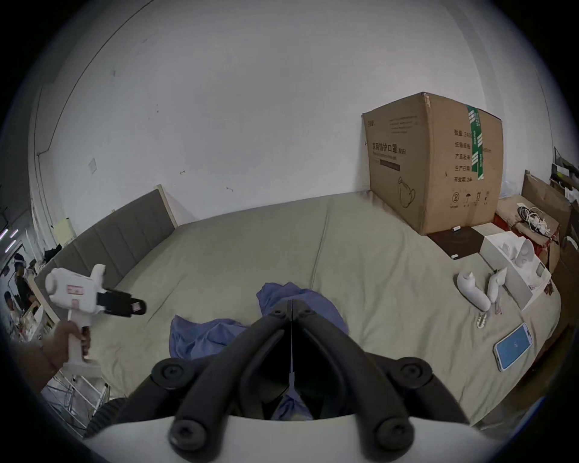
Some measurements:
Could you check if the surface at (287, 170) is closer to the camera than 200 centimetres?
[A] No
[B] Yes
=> [B]
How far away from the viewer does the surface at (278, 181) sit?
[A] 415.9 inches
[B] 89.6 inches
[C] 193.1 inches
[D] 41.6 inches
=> [D]
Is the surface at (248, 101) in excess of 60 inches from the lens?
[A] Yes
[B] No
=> [B]
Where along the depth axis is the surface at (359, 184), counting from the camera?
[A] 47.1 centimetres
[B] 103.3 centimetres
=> [B]
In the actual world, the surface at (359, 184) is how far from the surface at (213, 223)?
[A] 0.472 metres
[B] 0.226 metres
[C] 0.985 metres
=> [C]
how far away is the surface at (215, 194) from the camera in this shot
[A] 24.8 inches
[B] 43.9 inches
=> [B]
